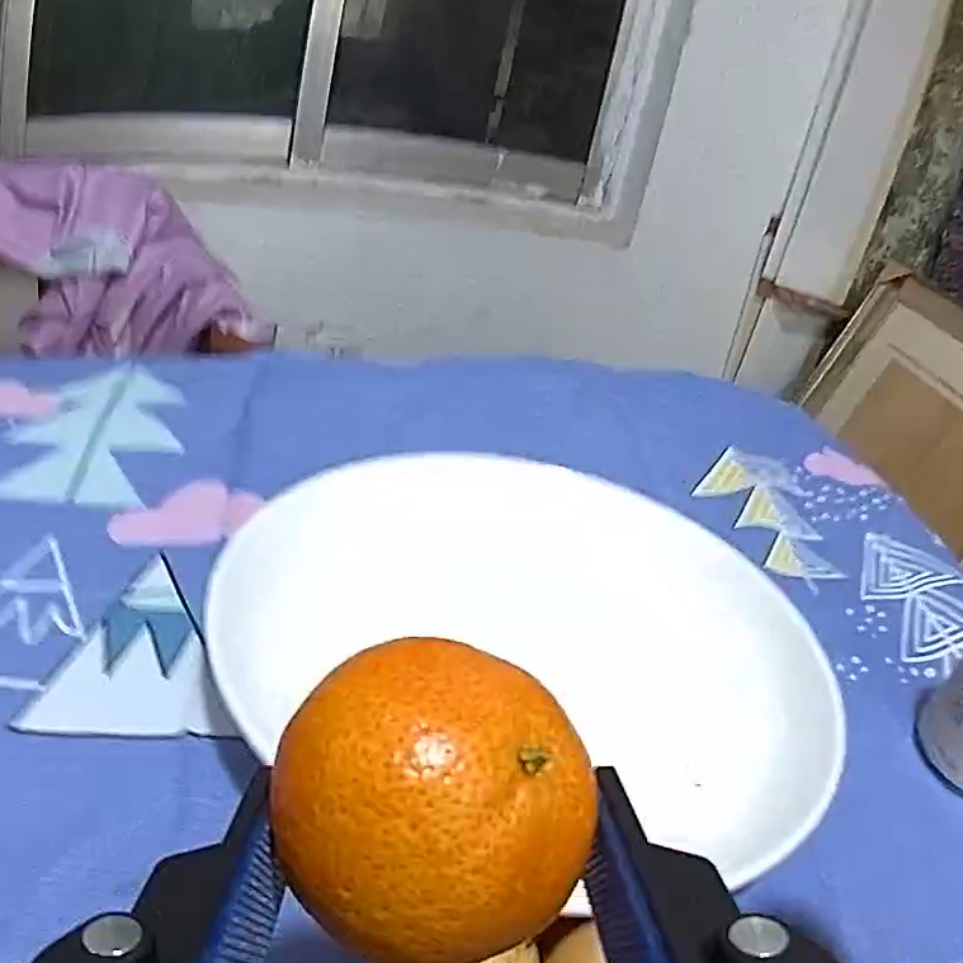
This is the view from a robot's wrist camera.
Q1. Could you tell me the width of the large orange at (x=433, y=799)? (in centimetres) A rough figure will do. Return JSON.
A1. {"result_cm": 4}

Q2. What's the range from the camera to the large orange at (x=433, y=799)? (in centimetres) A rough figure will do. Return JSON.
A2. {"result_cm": 9}

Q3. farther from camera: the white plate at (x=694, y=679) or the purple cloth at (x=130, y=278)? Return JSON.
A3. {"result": "purple cloth"}

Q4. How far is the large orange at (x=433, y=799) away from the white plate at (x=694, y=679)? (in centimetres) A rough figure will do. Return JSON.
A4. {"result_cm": 27}

